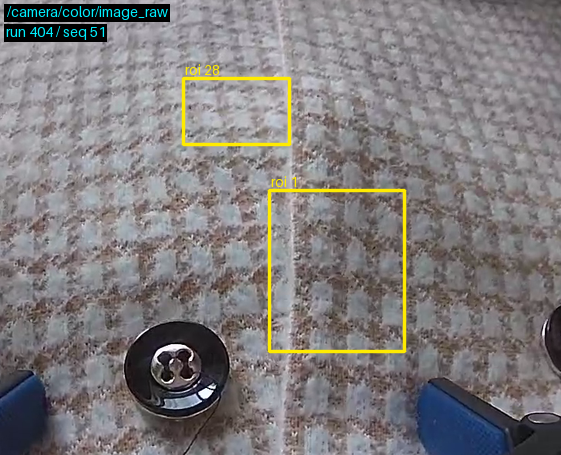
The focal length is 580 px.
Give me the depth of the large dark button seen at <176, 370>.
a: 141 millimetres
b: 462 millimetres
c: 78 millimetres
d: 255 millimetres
a
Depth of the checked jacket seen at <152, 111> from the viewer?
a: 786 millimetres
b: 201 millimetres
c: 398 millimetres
b
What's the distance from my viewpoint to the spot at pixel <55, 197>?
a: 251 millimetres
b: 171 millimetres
b
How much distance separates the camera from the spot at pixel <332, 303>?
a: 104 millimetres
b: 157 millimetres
b
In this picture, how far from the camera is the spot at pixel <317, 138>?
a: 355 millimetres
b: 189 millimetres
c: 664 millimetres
b
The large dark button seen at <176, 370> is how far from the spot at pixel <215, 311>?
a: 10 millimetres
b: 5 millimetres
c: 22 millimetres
c
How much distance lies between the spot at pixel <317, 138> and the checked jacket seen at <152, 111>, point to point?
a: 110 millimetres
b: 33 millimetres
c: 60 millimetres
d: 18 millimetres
c
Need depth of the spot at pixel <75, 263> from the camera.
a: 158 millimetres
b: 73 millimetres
a
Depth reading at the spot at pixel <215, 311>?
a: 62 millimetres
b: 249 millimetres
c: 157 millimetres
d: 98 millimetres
c
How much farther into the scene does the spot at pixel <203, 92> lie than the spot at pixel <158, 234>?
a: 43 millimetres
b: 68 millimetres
a
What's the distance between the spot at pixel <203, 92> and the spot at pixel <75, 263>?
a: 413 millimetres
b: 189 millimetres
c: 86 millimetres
c
